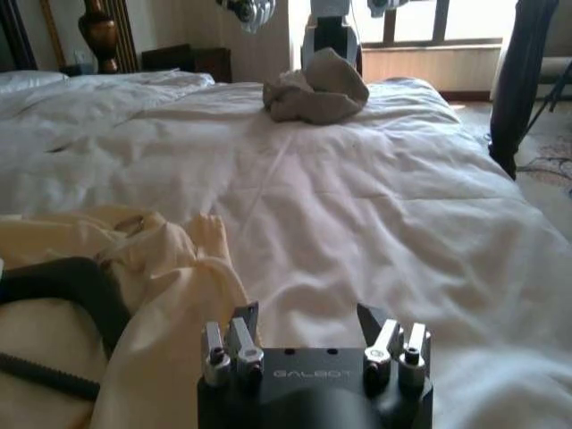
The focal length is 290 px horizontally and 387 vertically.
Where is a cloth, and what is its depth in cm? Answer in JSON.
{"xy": [323, 94], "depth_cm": 80.5}
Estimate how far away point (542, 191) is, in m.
1.618
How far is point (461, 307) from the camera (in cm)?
28.2
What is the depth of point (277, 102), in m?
0.915
